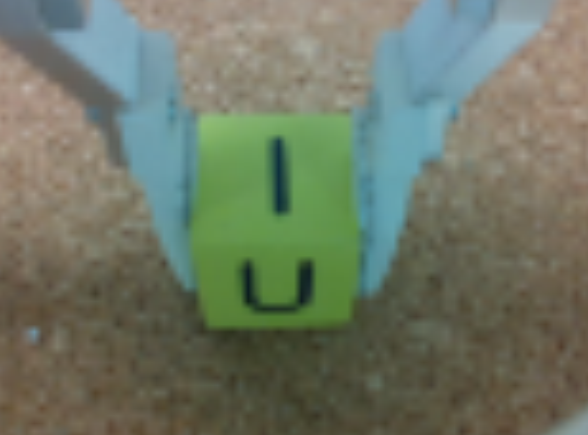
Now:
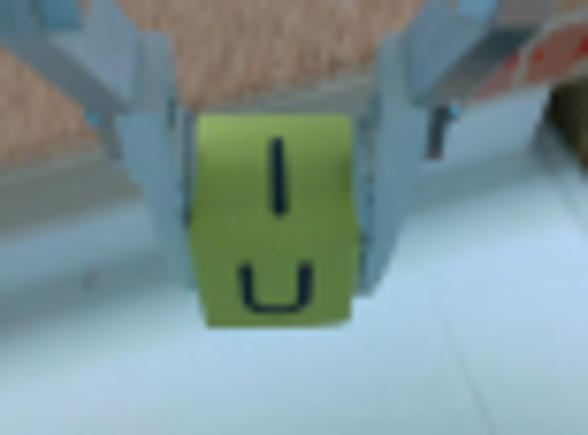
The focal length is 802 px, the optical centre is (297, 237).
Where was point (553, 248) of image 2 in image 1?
out of view
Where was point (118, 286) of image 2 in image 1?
out of view
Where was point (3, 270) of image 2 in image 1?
out of view
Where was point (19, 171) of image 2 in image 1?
out of view
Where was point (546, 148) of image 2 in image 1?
out of view
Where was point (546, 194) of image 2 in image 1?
out of view
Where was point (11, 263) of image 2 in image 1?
out of view
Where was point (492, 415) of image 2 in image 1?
out of view
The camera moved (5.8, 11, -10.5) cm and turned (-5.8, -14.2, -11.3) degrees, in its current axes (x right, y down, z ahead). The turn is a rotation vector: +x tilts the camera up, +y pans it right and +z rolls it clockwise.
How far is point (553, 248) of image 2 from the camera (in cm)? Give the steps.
In image 1: out of view, so can't triangulate
Estimated depth ≈ 34.0 cm
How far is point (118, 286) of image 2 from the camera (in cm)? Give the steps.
In image 1: out of view, so can't triangulate
Estimated depth ≈ 34.2 cm
